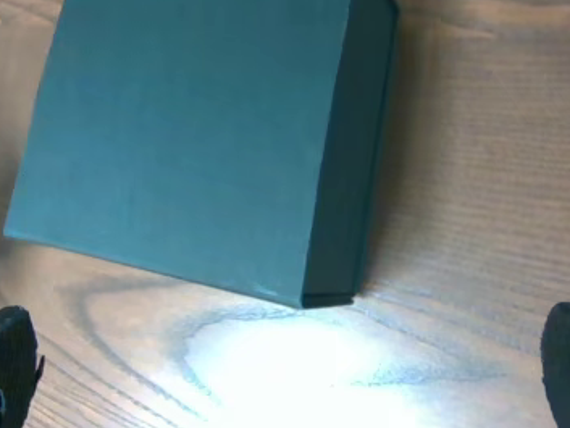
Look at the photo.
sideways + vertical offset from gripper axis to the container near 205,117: 4.0 centimeters left, then 2.3 centimeters down.
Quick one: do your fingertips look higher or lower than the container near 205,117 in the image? Lower.
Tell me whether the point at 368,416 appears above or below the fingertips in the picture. Below.
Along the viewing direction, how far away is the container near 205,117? ~26.8 centimeters.
